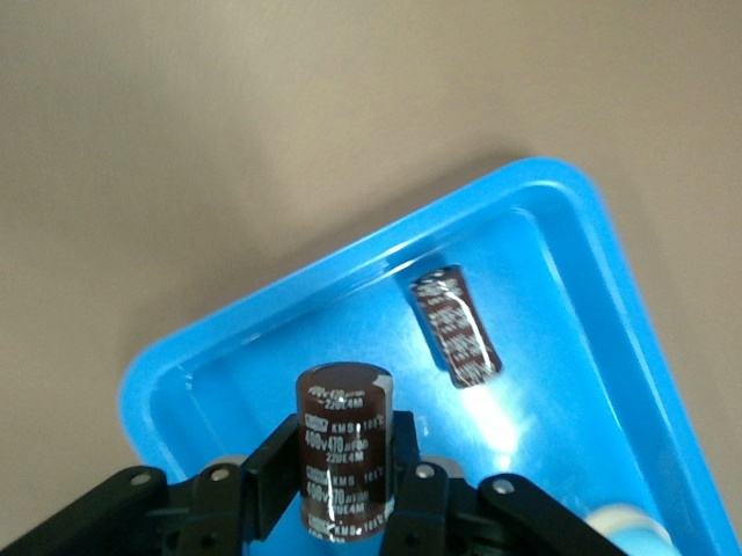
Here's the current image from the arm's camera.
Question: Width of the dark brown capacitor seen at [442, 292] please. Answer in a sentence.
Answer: Side to side, the width of the dark brown capacitor seen at [442, 292] is about 1.0 inches.

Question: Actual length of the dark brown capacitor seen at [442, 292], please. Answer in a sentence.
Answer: The physical length of the dark brown capacitor seen at [442, 292] comes to roughly 2.4 inches.

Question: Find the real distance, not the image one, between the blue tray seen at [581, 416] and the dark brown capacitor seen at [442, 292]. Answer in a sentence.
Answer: The distance separating the blue tray seen at [581, 416] and the dark brown capacitor seen at [442, 292] is roughly 5.1 inches.

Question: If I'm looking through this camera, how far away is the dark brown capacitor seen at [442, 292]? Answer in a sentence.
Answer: The camera sees the dark brown capacitor seen at [442, 292] at a depth of 8.8 inches.

